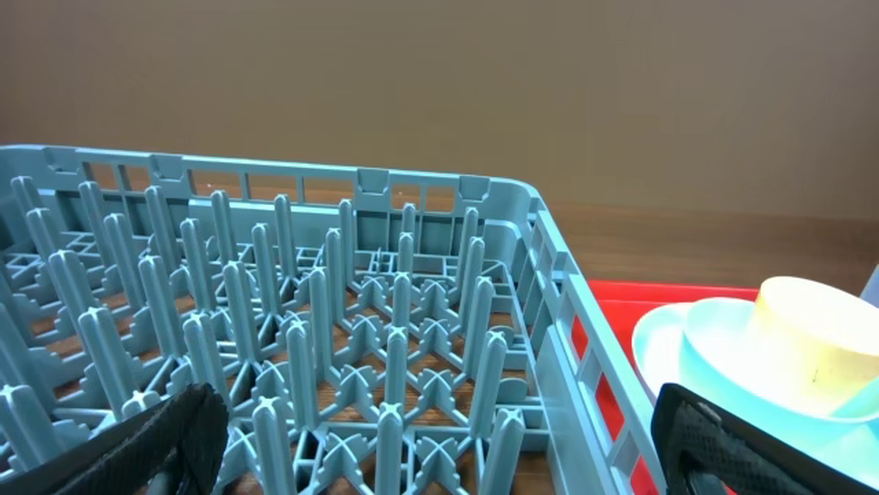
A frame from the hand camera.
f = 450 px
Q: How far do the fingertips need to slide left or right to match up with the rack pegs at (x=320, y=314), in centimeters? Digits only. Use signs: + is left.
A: 7.8
